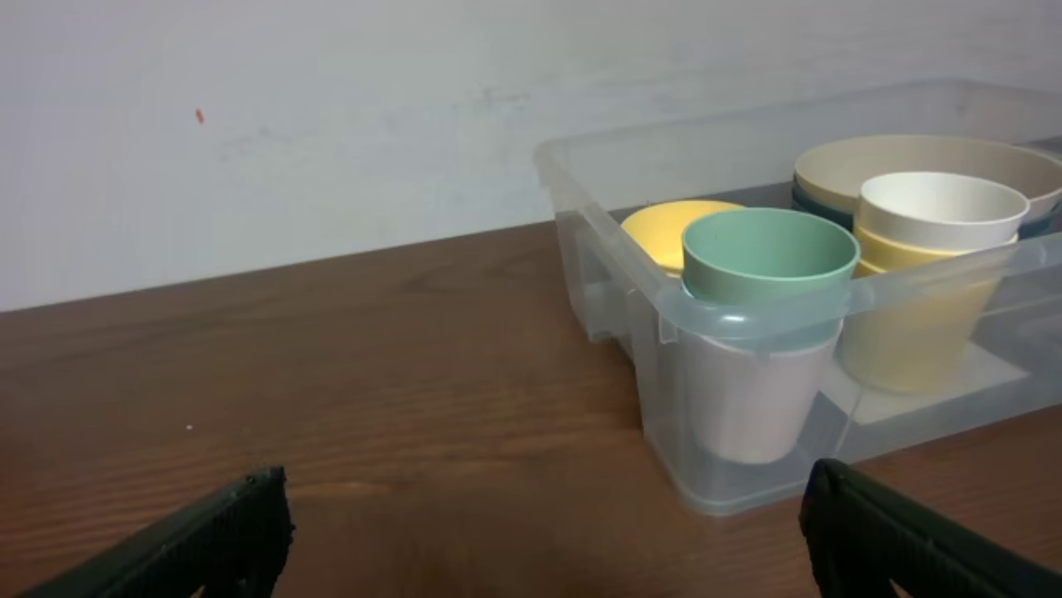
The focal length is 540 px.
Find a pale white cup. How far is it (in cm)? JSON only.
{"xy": [750, 389], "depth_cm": 23.2}
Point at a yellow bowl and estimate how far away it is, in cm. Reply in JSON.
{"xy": [657, 223], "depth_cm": 43.1}
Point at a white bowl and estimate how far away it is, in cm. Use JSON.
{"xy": [838, 165], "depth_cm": 43.8}
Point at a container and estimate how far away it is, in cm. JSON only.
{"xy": [720, 158], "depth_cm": 44.8}
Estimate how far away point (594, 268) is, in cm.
37.8
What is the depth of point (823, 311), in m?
0.205
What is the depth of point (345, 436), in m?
0.355
